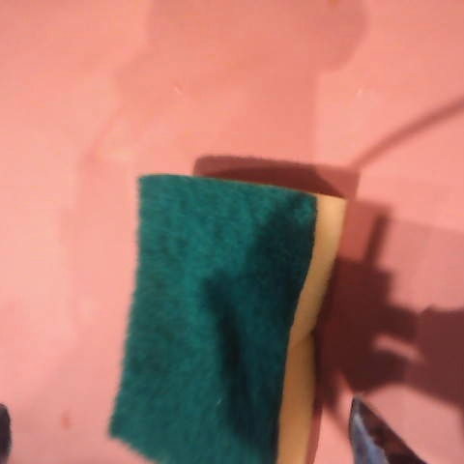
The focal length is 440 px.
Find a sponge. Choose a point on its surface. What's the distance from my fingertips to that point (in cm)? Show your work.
Where the fingertips would meet: pixel (180, 401), depth ≈ 9.6 cm
Sponge: pixel (227, 246), depth ≈ 14.6 cm
Forward = object depth - fingertip depth = 14.6 - 9.6 = 5.0 cm
Right of the fingertips ≈ 1.1 cm
Down from the fingertips ≈ -3.2 cm
Total distance = √(forward² + right² + down²) = √(5.0² + 1.1² + (-3.2)²) = 6.0 cm
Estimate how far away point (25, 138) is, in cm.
26.4
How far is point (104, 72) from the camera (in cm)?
22.5
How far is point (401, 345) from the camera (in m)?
0.141
